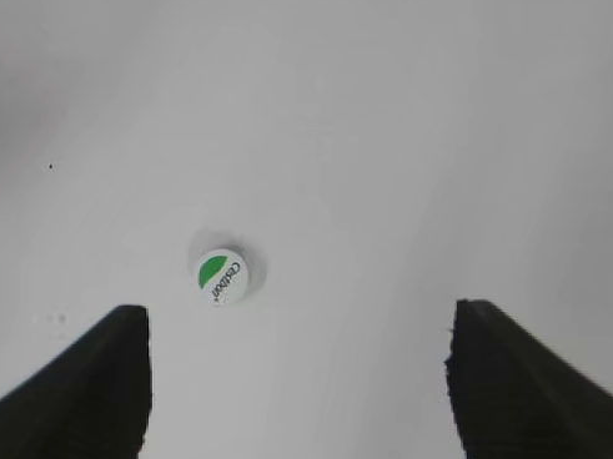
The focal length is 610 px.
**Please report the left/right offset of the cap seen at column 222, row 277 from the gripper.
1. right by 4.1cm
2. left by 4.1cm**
2. left by 4.1cm

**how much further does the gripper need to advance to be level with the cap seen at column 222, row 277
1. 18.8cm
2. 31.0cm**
1. 18.8cm

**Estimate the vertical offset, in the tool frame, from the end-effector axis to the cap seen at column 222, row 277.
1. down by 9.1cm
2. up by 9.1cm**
1. down by 9.1cm

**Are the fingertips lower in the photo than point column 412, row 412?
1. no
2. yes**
1. no

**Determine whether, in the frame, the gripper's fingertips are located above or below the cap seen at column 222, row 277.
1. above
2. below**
2. below

